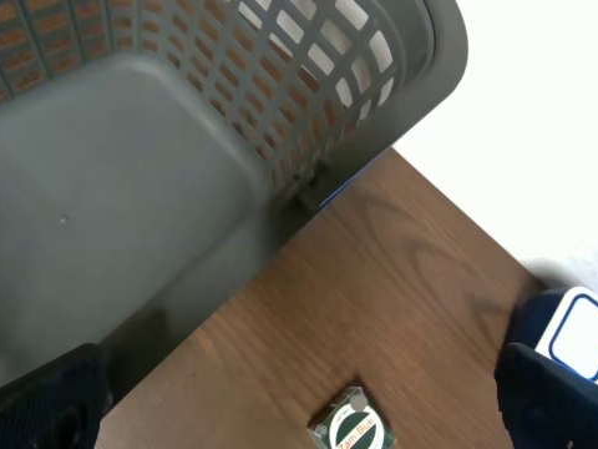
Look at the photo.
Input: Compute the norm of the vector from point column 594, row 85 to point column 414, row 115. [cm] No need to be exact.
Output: approx 28 centimetres
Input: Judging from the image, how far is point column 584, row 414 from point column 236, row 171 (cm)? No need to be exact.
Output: Around 38 centimetres.
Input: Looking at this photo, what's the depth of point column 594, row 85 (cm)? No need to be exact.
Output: 36 centimetres.
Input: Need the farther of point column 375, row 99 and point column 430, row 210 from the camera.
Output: It's point column 430, row 210.
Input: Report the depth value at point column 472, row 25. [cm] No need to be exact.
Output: I'd estimate 39 centimetres.
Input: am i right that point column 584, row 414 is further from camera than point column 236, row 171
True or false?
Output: false
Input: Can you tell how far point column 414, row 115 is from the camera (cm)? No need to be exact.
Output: About 19 centimetres.
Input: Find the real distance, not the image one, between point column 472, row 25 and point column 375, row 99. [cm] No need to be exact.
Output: Roughly 20 centimetres.
